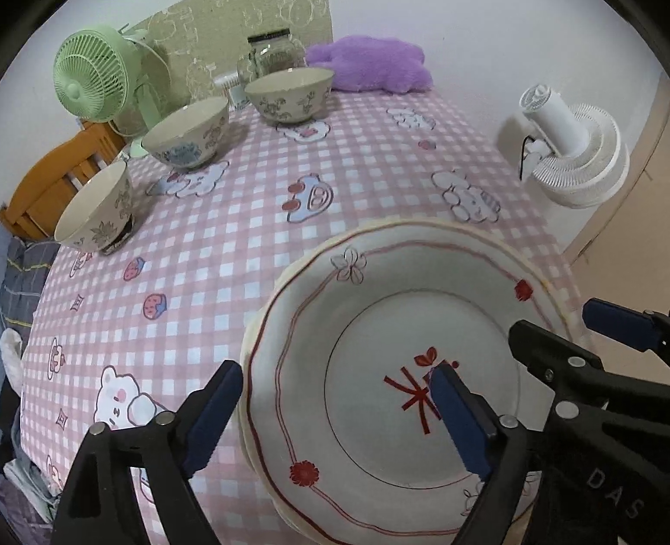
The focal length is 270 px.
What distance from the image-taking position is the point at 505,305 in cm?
13.4

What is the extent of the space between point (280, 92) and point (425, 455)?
1.180ft

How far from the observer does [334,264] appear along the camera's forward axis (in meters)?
0.141

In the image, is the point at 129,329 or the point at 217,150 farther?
the point at 217,150

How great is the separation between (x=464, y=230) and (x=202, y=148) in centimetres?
28.8

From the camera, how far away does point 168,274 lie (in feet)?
0.696

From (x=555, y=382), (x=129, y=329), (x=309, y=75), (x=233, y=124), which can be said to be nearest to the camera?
(x=555, y=382)

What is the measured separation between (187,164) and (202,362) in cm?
24.2

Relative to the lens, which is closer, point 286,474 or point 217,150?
point 286,474

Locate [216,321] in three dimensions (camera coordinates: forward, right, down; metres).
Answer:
(0.184, -0.090, 0.036)

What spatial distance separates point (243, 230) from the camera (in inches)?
9.09

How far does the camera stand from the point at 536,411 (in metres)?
0.102

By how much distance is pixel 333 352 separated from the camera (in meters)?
0.136

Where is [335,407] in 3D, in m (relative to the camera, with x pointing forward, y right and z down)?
(0.123, 0.000, 0.068)

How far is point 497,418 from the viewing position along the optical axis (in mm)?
65

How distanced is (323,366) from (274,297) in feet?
0.144

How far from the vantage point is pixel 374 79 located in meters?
0.371

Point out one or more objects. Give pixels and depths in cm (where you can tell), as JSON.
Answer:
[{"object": "green fan", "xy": [89, 79]}, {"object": "purple plush cushion", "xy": [370, 69], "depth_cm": 35.7}, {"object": "glass jar", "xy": [271, 51]}, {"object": "wooden chair", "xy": [51, 179]}]
